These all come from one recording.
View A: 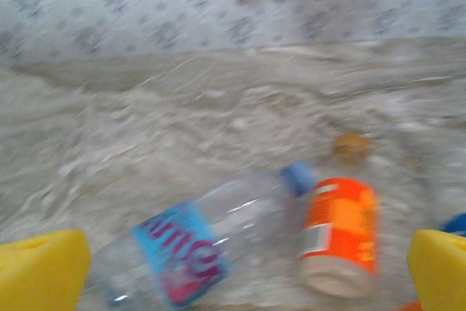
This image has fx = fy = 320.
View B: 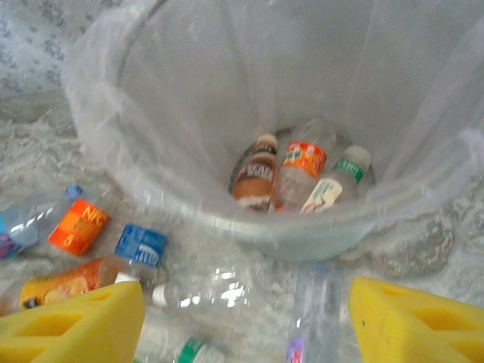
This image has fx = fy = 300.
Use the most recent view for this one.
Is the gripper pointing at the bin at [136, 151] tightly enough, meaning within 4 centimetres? no
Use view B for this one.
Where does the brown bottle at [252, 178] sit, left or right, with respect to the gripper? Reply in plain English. Right.
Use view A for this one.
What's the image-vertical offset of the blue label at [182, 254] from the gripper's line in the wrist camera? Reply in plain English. Jog 10.2 centimetres down.
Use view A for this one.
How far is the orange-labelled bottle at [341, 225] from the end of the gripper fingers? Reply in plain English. Around 17.3 centimetres, I'd say.
